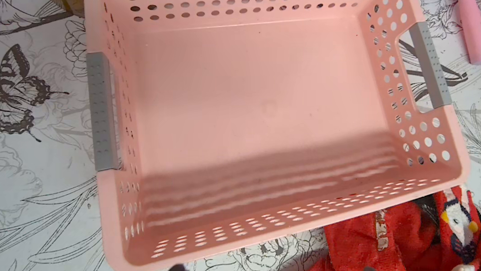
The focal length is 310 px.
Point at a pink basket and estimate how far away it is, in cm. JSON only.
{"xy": [263, 132], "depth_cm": 31.4}
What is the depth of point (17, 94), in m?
0.27
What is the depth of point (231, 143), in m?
0.30
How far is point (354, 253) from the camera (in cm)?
26.5
